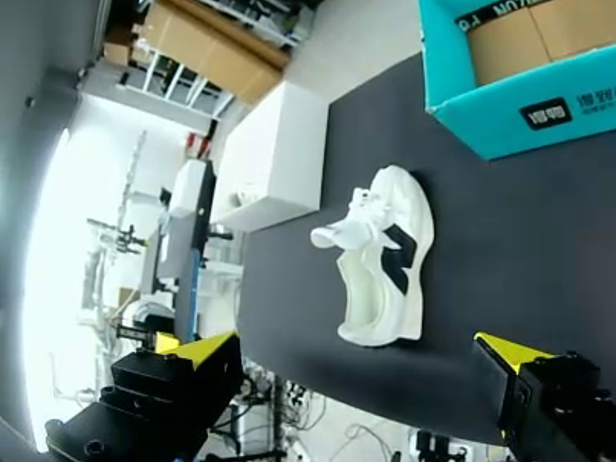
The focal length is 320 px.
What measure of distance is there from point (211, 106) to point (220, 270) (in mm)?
3991

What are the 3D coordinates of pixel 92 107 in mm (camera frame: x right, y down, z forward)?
(-3535, -1885, 4064)

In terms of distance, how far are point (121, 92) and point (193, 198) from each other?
13.088 ft

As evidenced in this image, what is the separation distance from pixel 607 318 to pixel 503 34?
0.472 meters

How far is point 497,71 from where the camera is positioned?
0.407 meters

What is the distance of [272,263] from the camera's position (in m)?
0.877

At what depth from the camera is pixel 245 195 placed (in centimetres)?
90.1

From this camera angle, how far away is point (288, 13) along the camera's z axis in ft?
10.307

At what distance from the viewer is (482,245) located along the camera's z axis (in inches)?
15.84

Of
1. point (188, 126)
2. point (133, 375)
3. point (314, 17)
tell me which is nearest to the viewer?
point (133, 375)

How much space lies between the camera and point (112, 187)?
4.206 metres

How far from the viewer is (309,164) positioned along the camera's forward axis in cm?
74.3

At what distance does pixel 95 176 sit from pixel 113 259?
4.431 feet

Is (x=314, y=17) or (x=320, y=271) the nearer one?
(x=320, y=271)

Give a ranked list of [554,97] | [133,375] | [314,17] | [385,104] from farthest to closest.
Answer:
1. [314,17]
2. [385,104]
3. [554,97]
4. [133,375]

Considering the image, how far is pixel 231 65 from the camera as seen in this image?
3.297 meters

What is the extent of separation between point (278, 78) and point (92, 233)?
269.1 centimetres

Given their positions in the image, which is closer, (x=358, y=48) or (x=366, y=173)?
(x=366, y=173)

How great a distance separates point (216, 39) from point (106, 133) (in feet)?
8.443

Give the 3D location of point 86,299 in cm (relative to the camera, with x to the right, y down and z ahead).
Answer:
(-115.7, 34.5, 135.6)

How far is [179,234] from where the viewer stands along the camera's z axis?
2.067 meters

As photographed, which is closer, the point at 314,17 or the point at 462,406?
the point at 462,406

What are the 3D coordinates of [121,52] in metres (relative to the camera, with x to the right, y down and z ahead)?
(-2.934, -2.594, 3.746)
